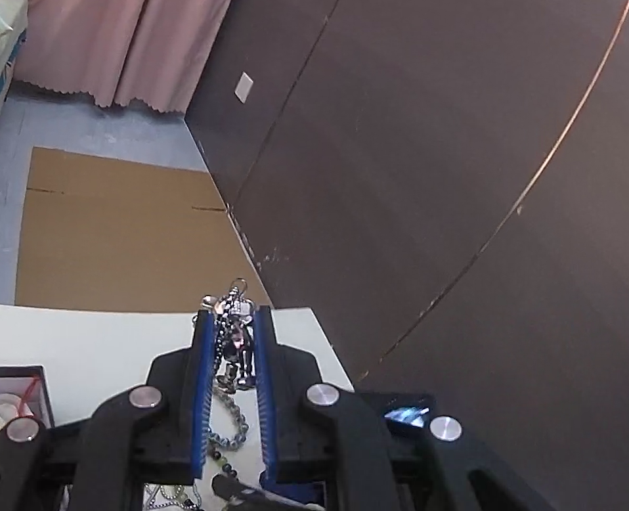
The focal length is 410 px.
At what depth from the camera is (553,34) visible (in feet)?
1.849

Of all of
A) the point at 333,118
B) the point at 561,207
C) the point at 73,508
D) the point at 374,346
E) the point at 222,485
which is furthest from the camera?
the point at 333,118

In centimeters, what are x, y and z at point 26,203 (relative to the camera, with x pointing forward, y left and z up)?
(92.3, 80.6, 13.5)

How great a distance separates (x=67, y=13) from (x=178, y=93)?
62.8 centimetres

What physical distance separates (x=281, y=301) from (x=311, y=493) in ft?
2.899

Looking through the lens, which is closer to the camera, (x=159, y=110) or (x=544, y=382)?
(x=544, y=382)

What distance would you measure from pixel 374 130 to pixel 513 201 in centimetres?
38.8

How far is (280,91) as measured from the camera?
118.9 cm

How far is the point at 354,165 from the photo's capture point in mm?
958

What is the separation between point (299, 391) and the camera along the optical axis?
89mm

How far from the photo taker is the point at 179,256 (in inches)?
44.20

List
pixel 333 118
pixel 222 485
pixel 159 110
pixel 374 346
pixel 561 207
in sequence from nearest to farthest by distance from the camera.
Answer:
pixel 222 485, pixel 561 207, pixel 374 346, pixel 333 118, pixel 159 110

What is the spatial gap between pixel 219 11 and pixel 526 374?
1.626 m

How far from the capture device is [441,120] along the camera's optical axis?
772 millimetres

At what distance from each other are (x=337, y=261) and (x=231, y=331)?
86.9 centimetres

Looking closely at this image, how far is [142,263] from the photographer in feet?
3.363

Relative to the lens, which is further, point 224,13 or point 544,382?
point 224,13

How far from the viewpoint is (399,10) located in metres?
0.833

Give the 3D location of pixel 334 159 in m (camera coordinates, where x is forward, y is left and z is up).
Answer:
(1.013, -0.055, 0.243)

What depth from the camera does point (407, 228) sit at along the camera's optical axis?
0.838 metres

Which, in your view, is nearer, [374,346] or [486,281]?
[486,281]

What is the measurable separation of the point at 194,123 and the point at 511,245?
146.1cm

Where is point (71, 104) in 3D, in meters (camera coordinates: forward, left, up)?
(1.398, 1.017, 0.636)
